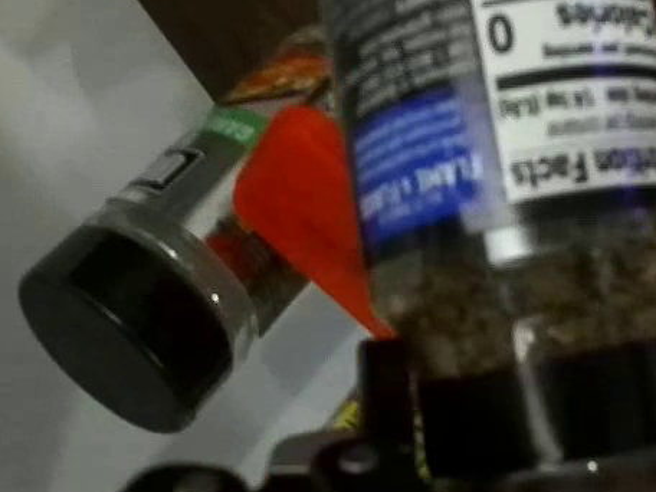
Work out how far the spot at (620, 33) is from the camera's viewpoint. Depth: 5.6 inches.
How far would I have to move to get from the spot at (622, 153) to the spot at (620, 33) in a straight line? Roughly 0.7 inches.
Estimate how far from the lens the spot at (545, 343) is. I'd estimate 5.3 inches.
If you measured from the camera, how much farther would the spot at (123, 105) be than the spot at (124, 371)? The gap is 8.3 inches.
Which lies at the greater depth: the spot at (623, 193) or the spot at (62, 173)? the spot at (62, 173)
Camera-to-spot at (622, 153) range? Around 5.4 inches.
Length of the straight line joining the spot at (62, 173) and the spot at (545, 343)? approx 14.0 inches
